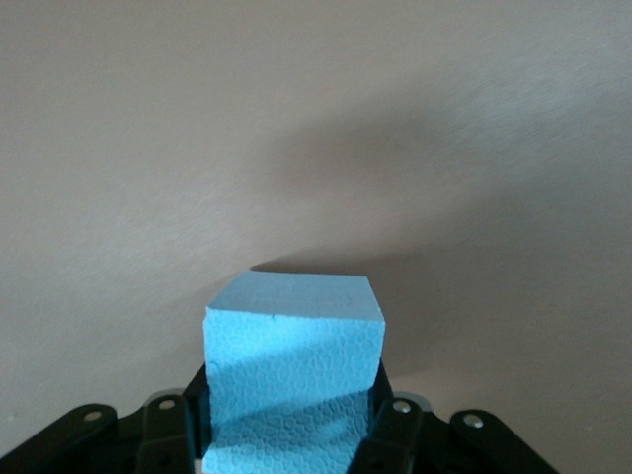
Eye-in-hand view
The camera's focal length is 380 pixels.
* **the blue block seen at (293,370) depth estimate:** 12.2 centimeters
* **shallower of the surface at (9,207) and the surface at (337,344):** the surface at (337,344)
* **the surface at (202,306) distance to camera:** 18.7 centimeters
* **the surface at (73,178) depth estimate:** 18.0 centimeters
* **the surface at (549,174) z distance from camera:** 17.8 centimeters
